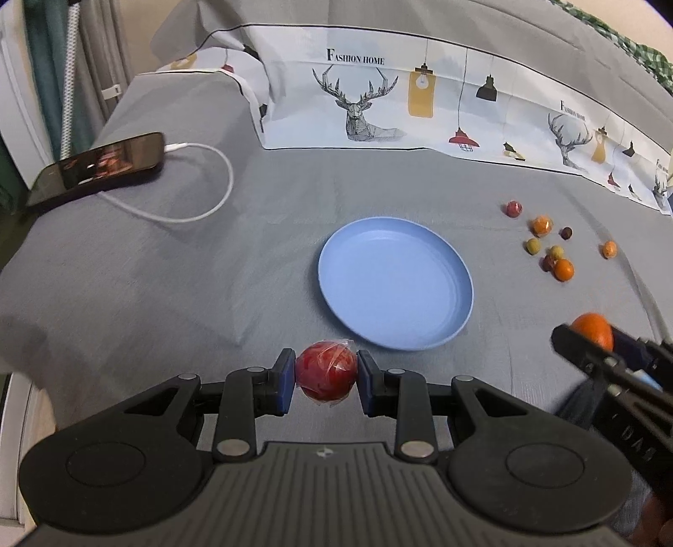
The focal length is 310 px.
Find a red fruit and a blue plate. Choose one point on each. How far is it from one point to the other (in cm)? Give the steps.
Red fruit: pixel (326, 369), depth ≈ 13.0 cm
Blue plate: pixel (396, 283), depth ≈ 38.7 cm
Difference in the image plane ≈ 9.3 cm
Depth difference = 38.7 - 13.0 = 25.7 cm
Straight-line distance = √(difference in the image plane² + depth difference²) = √(9.3² + 25.7²) = 27.3 cm
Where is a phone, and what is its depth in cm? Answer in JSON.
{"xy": [127, 162], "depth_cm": 24.1}
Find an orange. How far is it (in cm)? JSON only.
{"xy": [564, 270], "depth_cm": 40.8}
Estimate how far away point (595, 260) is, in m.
0.450
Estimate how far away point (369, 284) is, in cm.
38.3
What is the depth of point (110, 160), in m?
0.239
